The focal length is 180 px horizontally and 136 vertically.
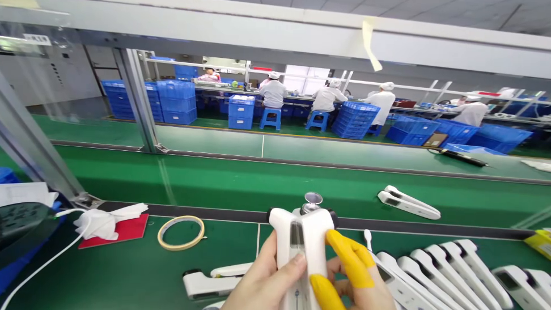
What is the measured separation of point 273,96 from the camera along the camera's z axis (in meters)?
3.05

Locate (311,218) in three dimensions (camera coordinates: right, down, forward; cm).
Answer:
(3.8, 9.1, 19.5)

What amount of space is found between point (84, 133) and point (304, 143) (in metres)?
1.17

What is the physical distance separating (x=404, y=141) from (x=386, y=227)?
11.702ft

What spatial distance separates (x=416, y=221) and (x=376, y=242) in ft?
0.78

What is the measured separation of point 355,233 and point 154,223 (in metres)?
0.47

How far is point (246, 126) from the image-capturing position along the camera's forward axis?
3163 mm

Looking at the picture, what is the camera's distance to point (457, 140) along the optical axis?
12.599 ft

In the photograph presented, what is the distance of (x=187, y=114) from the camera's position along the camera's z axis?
10.106 feet

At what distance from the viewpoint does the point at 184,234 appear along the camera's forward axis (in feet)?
1.22

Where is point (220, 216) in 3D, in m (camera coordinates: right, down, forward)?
(-0.135, 0.198, 0.424)

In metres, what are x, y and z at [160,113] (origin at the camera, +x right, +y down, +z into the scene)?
(-2.046, -0.970, 3.000)

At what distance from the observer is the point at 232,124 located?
3.17 m

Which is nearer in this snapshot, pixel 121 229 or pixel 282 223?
pixel 282 223

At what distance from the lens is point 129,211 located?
0.39m

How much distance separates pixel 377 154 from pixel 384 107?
2.50 metres

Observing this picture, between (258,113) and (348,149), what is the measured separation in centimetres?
293.2

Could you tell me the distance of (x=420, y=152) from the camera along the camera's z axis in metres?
1.17

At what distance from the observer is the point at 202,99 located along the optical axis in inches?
171.01
